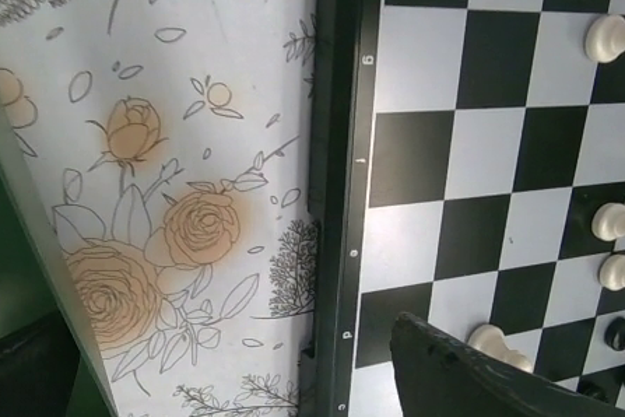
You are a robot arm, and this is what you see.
distance from camera to the chessboard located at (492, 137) (inches)?
=> From the lens, the chessboard is about 7.7 in away.
If I wanted my jaws lined up with the chessboard, how far would I slide sideways (inches)?
=> Compared with the fingertips, the chessboard sits off to the side by 3.6 in to the right.
Which direction, left or right, aligns the end effector with the black pawn located at (622, 336)?
=> Horizontally, the black pawn located at (622, 336) is offset from the gripper to the right.
The black pawn located at (622, 336) is how far from the camera (inches)?
=> The black pawn located at (622, 336) lies at roughly 9.9 in from the camera.
